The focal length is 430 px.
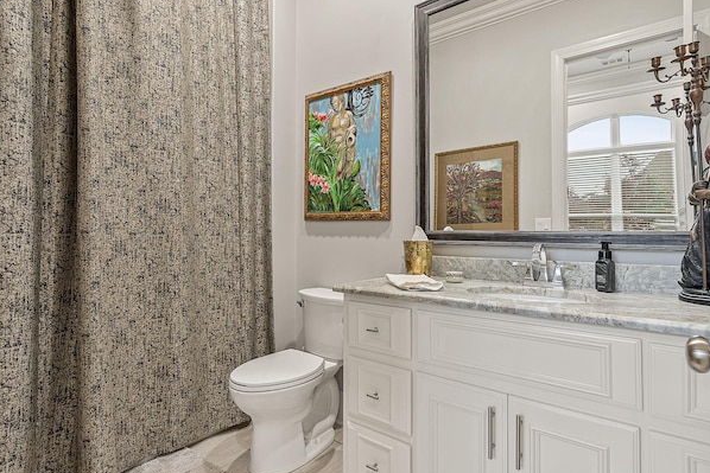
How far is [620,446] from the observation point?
1123mm

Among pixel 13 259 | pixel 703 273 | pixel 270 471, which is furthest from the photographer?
pixel 270 471

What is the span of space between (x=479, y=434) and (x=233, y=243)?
58.8 inches

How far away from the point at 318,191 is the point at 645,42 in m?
1.62

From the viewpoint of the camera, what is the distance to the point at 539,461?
1.25 meters

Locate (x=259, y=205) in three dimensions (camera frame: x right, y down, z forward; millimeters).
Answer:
(-533, -172, 2385)

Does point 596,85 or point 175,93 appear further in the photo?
point 175,93

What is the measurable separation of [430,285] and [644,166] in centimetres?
86

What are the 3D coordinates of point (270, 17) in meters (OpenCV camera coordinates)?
(-0.49, -1.28, 2.50)

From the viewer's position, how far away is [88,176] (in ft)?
5.52

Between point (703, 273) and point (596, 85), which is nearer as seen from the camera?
point (703, 273)

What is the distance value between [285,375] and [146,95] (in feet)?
4.59

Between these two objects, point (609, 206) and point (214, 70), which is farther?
point (214, 70)

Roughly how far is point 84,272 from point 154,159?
59 cm

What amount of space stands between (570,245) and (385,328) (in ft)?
2.56

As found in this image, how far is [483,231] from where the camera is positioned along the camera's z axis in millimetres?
1871

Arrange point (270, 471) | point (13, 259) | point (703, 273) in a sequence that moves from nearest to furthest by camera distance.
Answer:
point (703, 273) < point (13, 259) < point (270, 471)

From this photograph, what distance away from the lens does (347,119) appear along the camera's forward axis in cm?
235

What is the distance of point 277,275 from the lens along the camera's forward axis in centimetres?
253

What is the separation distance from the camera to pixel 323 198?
247cm

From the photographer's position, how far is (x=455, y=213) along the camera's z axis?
196 cm

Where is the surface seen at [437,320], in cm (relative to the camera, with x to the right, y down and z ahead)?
(28, 28, 145)

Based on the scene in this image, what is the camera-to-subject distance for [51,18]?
1.66 metres
